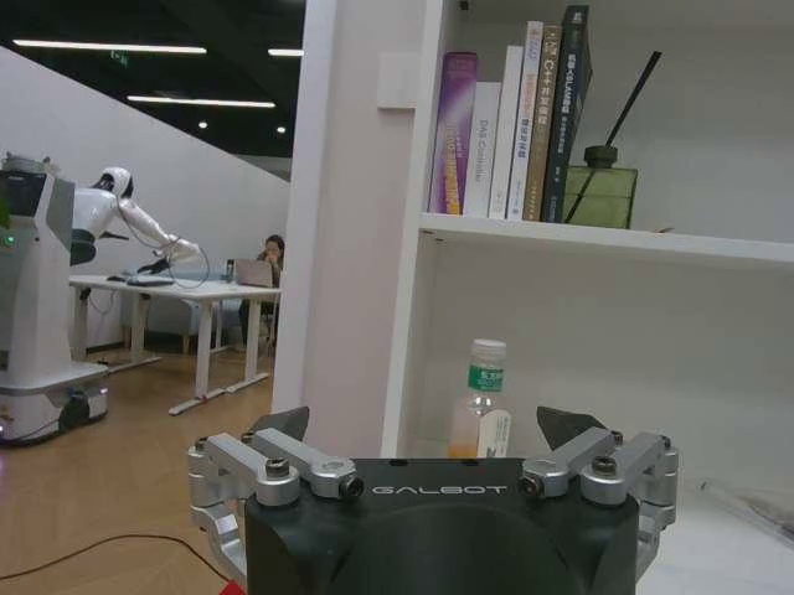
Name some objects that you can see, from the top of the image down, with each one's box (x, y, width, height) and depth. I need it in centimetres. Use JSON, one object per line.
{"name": "black book", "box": [541, 5, 51, 218], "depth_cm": 56.5}
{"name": "white book", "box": [507, 21, 36, 200], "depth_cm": 57.0}
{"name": "brown book", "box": [522, 25, 40, 196], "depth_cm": 57.8}
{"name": "white book", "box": [489, 46, 35, 173], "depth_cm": 57.8}
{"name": "purple book", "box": [428, 52, 50, 162], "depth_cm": 59.4}
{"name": "white book", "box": [463, 82, 38, 136], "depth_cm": 59.0}
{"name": "green glass diffuser bottle", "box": [564, 145, 74, 84], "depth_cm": 62.7}
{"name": "laptop", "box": [234, 259, 40, 29], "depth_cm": 436.1}
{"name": "white desk", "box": [69, 275, 211, 140], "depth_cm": 309.1}
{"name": "clear plastic bottle", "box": [448, 338, 58, 121], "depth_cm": 57.0}
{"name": "white desk", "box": [636, 487, 158, 108], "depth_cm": 54.3}

